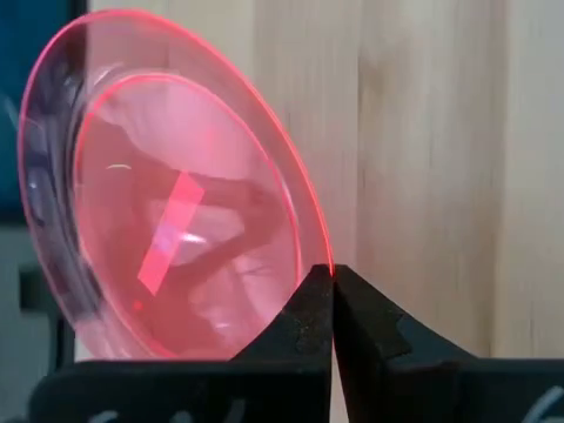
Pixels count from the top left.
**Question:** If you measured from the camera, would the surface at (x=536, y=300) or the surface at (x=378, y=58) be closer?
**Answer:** the surface at (x=536, y=300)

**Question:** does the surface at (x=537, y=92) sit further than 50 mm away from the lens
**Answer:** yes

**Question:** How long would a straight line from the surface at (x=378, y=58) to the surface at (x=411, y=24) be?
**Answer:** 15 mm

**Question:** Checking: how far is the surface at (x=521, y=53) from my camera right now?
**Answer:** 116 mm

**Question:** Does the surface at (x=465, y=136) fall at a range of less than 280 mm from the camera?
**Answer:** yes

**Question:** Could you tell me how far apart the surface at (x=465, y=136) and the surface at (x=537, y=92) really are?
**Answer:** 24 mm

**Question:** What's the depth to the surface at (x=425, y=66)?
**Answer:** 128 mm

